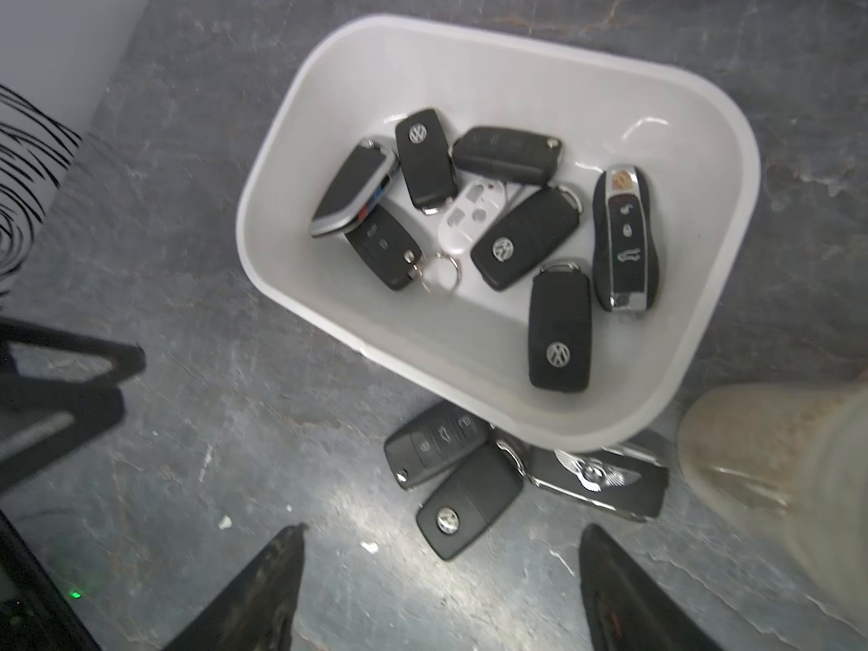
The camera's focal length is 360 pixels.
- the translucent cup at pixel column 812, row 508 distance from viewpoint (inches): 3.4
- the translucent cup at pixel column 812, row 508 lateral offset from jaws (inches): 3.5 to the right
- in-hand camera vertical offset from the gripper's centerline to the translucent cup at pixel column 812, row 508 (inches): 0.5 up
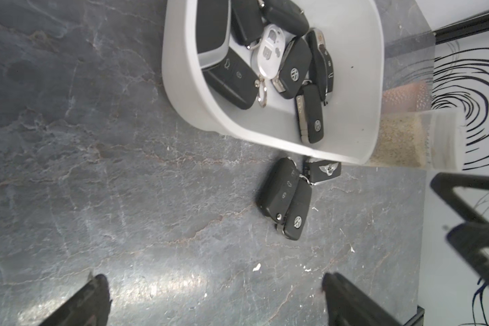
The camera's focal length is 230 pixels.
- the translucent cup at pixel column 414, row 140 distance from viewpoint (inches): 9.8
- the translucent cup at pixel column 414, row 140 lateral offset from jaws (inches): 8.6 to the right
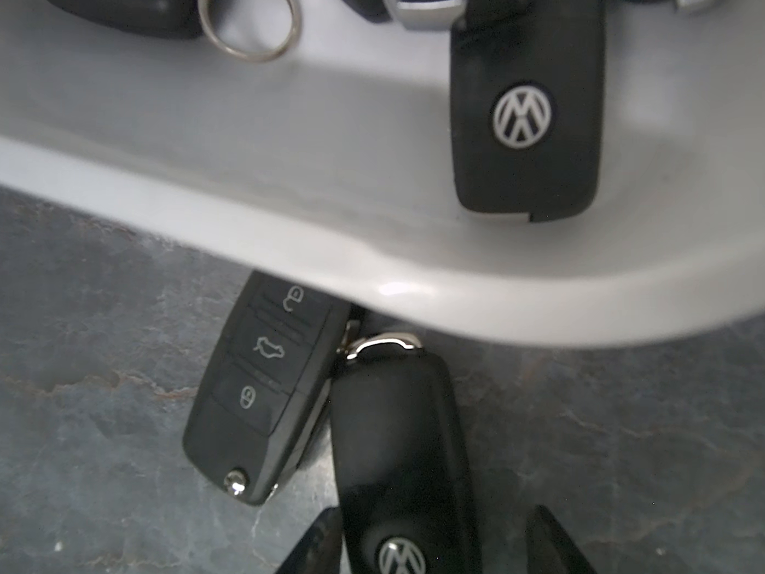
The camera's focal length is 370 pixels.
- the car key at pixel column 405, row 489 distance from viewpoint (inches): 3.5
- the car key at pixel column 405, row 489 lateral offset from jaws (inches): 0.3 to the left
